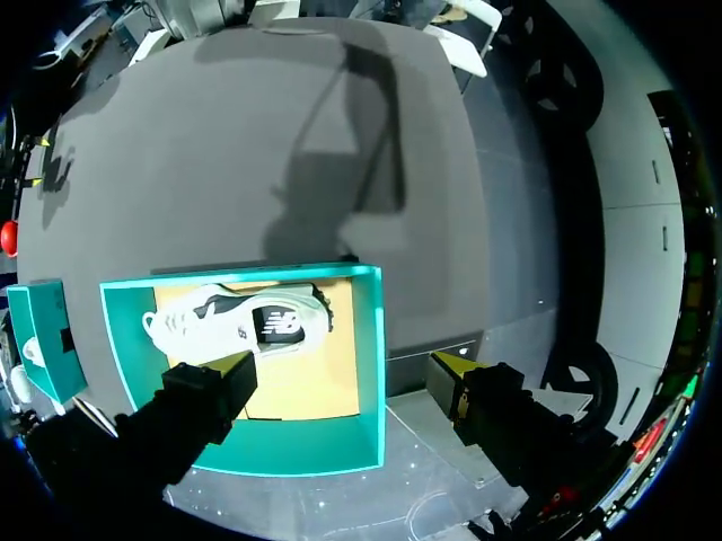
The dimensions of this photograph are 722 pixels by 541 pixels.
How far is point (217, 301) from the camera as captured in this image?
27.9cm

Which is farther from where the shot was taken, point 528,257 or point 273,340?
point 528,257

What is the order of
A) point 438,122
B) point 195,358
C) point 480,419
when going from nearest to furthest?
1. point 480,419
2. point 195,358
3. point 438,122

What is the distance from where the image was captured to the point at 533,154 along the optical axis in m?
1.350

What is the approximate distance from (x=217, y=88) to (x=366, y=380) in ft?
1.962

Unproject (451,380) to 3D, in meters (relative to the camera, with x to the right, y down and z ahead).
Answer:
(0.042, 0.047, 0.086)

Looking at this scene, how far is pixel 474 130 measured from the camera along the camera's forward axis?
124.1 cm

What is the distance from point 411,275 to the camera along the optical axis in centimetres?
40.0

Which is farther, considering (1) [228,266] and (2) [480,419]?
(1) [228,266]

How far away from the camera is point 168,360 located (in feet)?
1.061

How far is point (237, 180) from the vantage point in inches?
13.50

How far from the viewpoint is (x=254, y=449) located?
0.281 metres

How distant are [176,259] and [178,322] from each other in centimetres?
12.9

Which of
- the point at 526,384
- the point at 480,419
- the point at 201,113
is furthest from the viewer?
the point at 526,384

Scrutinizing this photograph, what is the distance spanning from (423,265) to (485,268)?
0.487 feet

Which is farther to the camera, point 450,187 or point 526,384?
point 526,384

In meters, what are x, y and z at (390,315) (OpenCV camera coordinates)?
(0.067, 0.079, 0.398)

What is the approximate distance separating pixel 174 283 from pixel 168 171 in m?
0.265

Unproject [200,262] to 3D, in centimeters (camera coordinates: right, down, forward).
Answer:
(-25.0, -1.1, 33.9)

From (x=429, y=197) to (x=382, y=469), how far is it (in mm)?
614

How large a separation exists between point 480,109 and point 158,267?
1.936m

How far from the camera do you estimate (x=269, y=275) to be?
22.5cm

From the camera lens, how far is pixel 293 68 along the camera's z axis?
0.341 m
